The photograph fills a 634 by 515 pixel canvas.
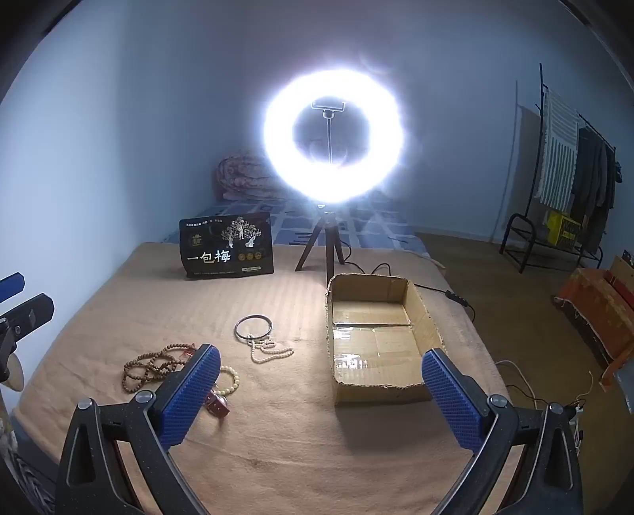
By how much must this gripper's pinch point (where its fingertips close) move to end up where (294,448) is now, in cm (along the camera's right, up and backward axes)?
(-3.3, -18.6, -12.7)

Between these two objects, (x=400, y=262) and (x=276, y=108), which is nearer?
(x=276, y=108)

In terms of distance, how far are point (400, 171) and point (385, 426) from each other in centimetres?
175.1

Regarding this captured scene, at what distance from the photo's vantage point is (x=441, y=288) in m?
0.590

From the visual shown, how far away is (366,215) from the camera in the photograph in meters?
1.116

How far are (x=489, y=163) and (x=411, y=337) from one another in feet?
6.331

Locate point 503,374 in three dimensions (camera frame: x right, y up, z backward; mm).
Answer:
(707, -380, -677)

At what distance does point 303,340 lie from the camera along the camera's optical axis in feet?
1.393

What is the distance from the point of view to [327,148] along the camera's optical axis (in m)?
0.457

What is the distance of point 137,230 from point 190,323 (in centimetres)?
51.0

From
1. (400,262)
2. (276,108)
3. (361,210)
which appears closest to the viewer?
(276,108)

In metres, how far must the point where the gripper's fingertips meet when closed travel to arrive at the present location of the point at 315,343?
0.302

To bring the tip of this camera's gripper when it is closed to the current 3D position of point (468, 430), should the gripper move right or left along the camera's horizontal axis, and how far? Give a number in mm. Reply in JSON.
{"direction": "right", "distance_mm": 50}

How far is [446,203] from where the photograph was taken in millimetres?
1737

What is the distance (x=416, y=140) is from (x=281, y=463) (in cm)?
191.6

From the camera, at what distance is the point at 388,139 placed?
41.3 cm

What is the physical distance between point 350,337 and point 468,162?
1871 mm

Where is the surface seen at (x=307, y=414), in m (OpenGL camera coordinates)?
(-0.017, -0.194, -0.302)

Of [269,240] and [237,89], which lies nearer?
[269,240]

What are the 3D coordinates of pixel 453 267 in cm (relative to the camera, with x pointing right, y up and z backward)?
(87.2, 5.2, -141.4)

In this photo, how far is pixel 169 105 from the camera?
2.173 feet

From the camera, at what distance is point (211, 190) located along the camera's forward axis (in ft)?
3.946

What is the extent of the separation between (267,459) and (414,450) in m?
0.194

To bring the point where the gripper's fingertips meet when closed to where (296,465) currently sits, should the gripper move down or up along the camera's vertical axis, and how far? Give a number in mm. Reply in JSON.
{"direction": "down", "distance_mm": 200}

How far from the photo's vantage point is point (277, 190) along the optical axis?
4.083 feet

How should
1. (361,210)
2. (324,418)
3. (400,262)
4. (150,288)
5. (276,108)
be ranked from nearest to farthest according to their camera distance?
(324,418) < (276,108) < (150,288) < (400,262) < (361,210)

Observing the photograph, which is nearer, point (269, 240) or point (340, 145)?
point (340, 145)
